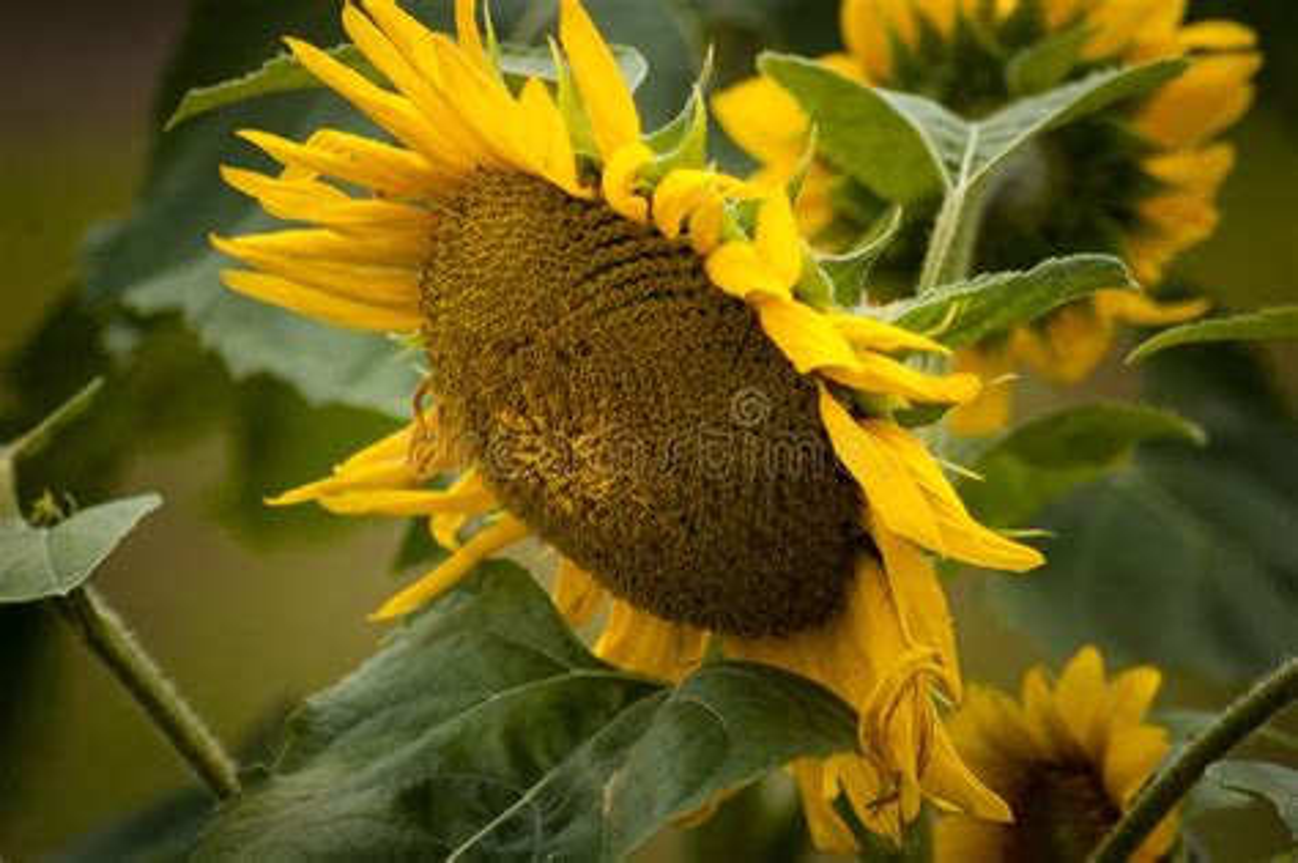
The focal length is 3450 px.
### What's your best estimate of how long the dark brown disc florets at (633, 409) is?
152 mm.

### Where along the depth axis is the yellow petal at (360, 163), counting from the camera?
967 mm.

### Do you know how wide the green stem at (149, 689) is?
11 mm.

